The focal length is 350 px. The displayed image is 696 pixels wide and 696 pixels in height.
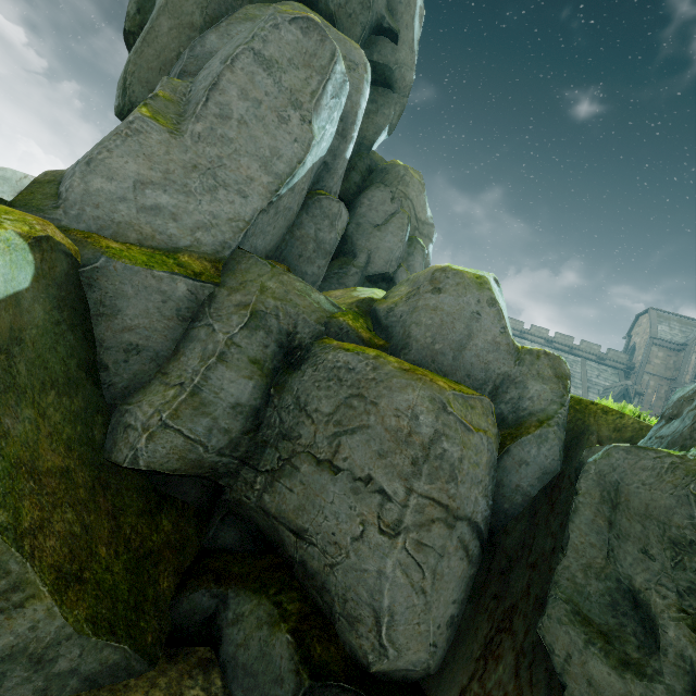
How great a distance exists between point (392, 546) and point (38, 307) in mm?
6574

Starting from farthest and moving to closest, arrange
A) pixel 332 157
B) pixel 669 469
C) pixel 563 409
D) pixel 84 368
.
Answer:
pixel 332 157 > pixel 563 409 > pixel 84 368 > pixel 669 469

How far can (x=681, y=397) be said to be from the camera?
5.79m

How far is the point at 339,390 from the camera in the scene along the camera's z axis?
650cm

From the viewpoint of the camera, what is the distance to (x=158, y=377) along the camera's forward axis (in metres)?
6.58

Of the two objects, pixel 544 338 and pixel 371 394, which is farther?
pixel 544 338

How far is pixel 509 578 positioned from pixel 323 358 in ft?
16.8

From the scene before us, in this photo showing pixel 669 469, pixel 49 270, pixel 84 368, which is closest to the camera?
pixel 669 469

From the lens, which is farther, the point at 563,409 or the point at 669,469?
the point at 563,409

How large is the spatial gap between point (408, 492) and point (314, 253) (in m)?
8.47

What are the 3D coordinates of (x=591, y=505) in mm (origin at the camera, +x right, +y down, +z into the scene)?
(3642, 2355, 5215)

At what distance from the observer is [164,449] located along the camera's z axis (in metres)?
5.70

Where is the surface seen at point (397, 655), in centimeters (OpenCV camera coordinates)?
(73, 456, 517)

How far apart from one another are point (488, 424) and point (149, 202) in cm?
838

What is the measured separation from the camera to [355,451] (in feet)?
19.5

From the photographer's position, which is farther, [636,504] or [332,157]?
[332,157]

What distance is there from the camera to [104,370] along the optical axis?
20.7ft

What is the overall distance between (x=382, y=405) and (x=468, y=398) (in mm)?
1630

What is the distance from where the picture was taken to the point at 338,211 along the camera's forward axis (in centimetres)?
1200

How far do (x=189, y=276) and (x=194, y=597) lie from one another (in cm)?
588

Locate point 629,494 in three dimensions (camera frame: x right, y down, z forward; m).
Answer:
(3.90, 2.03, 4.83)

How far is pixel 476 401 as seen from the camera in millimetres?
6418

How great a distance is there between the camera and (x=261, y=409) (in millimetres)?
6844
